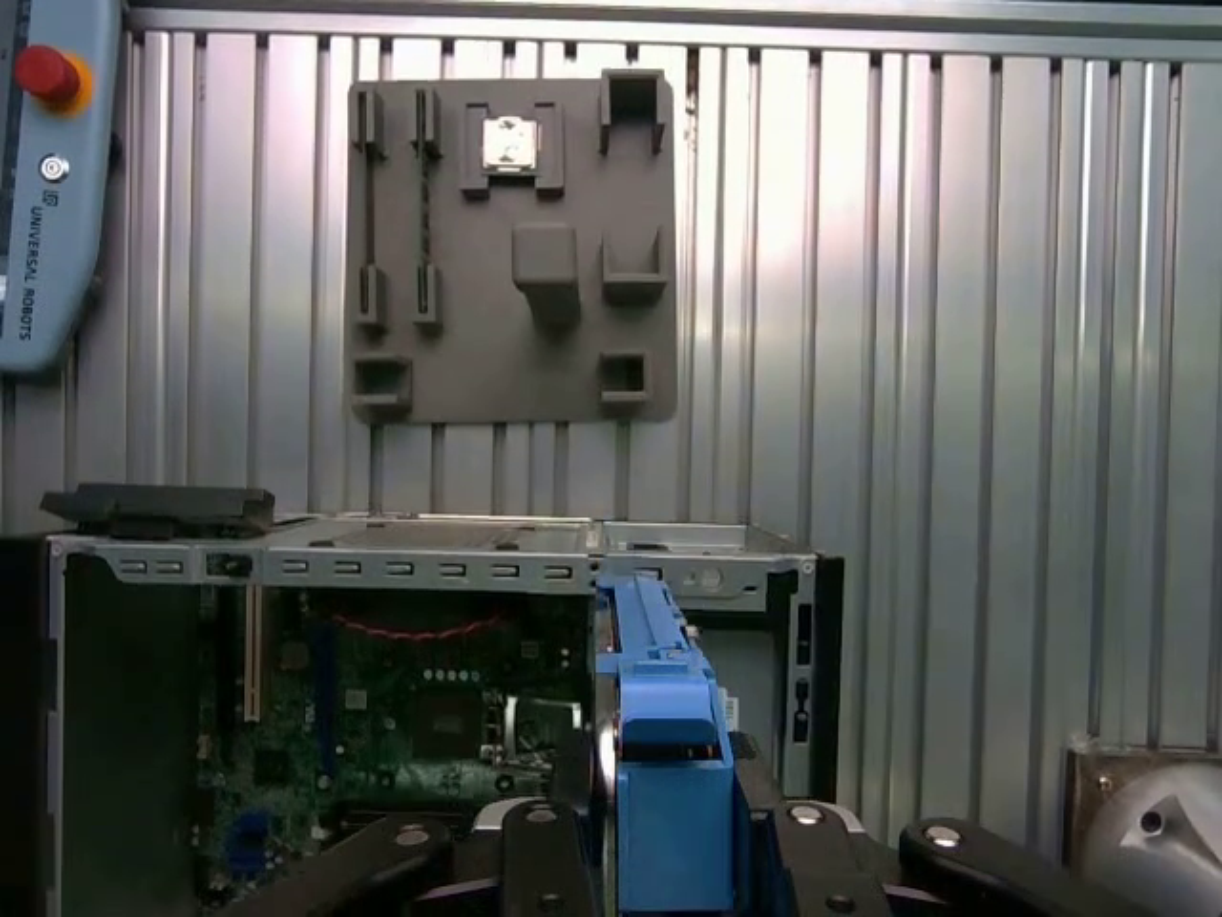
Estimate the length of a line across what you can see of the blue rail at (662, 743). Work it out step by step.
Physical size ≈ 2.0 cm
Endpoints: (618, 748), (729, 738)
Size in pixels = sqrt((729 - 618)^2 + (748 - 738)^2) = 111 px
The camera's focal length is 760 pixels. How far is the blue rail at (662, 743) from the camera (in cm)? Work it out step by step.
Distance = focal length * physical size / size in pixels = 760 * 2.0 / 111 = 13.7 cm
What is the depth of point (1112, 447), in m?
0.496
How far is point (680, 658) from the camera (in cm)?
16.4
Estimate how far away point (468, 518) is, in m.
0.474
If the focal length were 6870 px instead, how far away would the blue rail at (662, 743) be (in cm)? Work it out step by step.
Distance = focal length * physical size / size in pixels = 6870 * 2.0 / 111 = 123.8 cm
